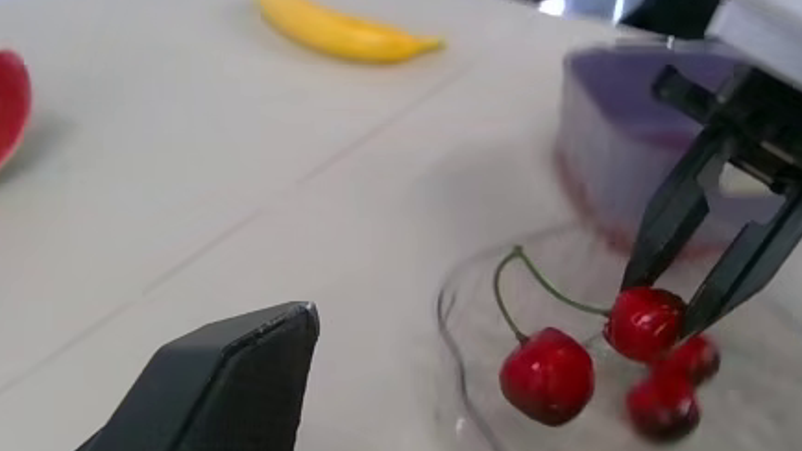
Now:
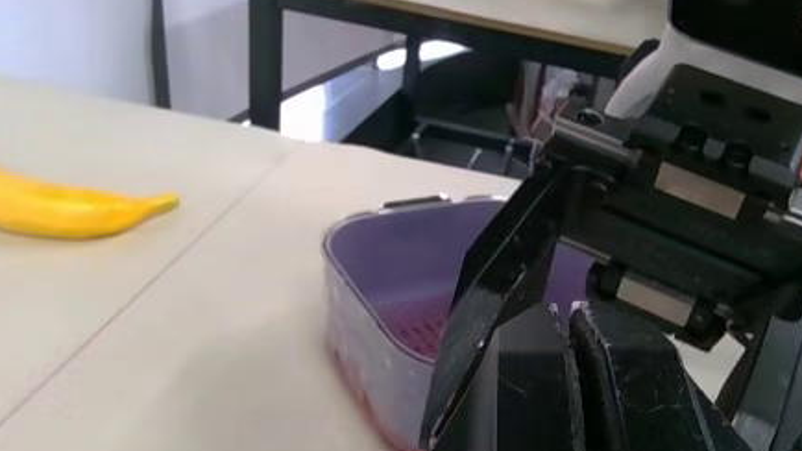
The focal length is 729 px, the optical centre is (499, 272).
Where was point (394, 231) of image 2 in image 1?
[623, 68]
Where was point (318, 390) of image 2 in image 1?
[543, 185]
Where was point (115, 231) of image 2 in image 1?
[396, 61]
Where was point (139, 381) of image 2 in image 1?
[410, 158]
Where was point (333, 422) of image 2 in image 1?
[553, 206]
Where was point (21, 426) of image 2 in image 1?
[329, 172]
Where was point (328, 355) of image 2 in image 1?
[554, 161]
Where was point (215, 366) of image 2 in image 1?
[465, 158]
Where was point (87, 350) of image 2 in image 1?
[374, 134]
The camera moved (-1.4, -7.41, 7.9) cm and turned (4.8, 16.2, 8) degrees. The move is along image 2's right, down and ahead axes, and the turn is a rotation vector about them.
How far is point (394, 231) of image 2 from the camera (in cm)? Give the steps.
Same point in image 1: (623, 68)
Lens distortion: small
Corrected for the turn = (623, 68) rotated by (-4.8, -16.2, -8) degrees = (391, 133)
Disparity in y = 133 - 231 = -98 px
Pixels from centre = 133 - 272 = -139 px
Depth = (focal length × move down - pixels from centre × move ahead) / disparity = (729 × (-7.41) - (-139) × 7.9) / (-98) = (-5401.89 - (-1098.1)) / (-98) = -4303.79 / (-98) = 43.9 cm
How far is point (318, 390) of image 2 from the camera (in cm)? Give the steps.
Same point in image 1: (543, 185)
Lens distortion: small
Corrected for the turn = (543, 185) rotated by (-4.8, -16.2, -8) degrees = (326, 255)
Disparity in y = 255 - 390 = -135 px
Pixels from centre = 255 - 272 = -17 px
Depth = (focal length × move down - pixels from centre × move ahead) / disparity = (729 × (-7.41) - (-17) × 7.9) / (-135) = (-5401.89 - (-134.3)) / (-135) = -5267.59 / (-135) = 39.0 cm
